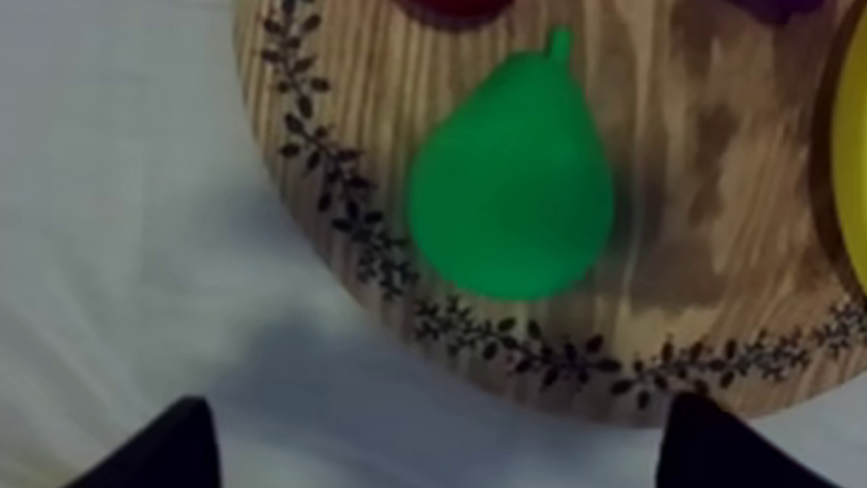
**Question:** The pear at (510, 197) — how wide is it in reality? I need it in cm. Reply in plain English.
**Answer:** The physical width of the pear at (510, 197) comes out to 6.5 centimeters.

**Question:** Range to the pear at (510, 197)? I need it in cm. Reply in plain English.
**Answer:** From where the picture was taken, the pear at (510, 197) is about 23.8 centimeters away.

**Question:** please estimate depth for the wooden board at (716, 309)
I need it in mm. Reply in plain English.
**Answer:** The range from the camera to the wooden board at (716, 309) is 289 millimeters.

